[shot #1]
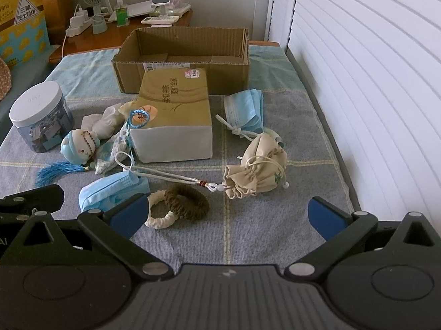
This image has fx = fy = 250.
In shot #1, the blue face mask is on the left.
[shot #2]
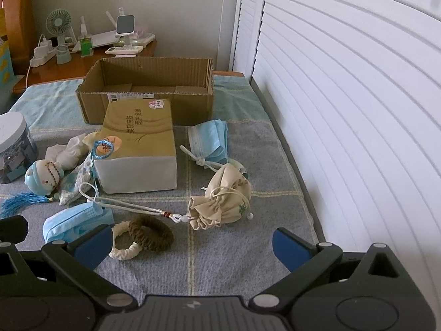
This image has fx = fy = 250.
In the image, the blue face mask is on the left.
